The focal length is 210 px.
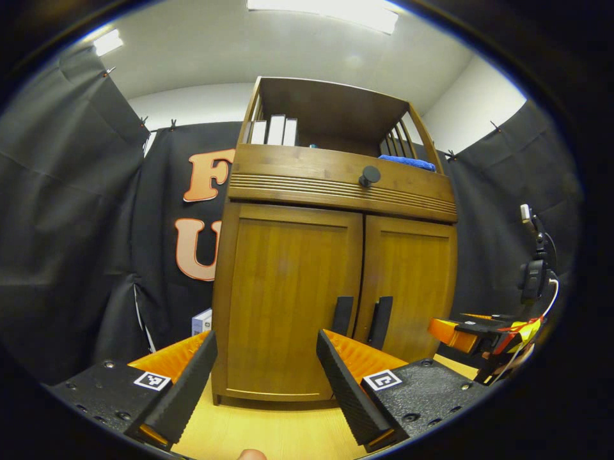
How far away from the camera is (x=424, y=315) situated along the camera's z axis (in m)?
0.384

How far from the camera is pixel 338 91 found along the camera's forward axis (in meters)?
0.608

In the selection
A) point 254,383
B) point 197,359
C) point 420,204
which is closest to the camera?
point 197,359

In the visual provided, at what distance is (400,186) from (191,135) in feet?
3.683

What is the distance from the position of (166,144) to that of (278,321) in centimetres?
121.1

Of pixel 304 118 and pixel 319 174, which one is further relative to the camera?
pixel 304 118

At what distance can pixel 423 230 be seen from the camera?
0.414 meters

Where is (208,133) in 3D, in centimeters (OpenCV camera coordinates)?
(-53.0, -63.1, 94.1)

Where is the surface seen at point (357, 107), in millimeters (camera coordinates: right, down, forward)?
(234, -562, 685)

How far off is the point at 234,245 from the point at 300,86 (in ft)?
2.281

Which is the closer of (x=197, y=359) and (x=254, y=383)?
(x=197, y=359)

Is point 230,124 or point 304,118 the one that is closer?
point 304,118

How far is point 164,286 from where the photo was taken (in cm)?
79.5

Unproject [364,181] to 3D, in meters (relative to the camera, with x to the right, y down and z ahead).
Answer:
(0.122, -0.111, 0.401)

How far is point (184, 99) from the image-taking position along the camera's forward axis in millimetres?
1336

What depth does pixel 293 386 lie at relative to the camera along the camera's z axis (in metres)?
0.314

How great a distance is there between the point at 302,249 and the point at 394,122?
2.613ft

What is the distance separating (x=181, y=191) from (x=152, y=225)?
0.244m

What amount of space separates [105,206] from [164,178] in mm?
388

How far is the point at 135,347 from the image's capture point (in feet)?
1.831

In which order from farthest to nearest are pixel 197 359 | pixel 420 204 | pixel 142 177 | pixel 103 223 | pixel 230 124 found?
pixel 230 124 > pixel 142 177 > pixel 103 223 > pixel 420 204 > pixel 197 359

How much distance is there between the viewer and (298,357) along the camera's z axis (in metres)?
0.328

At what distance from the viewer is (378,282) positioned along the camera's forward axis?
1.258 ft
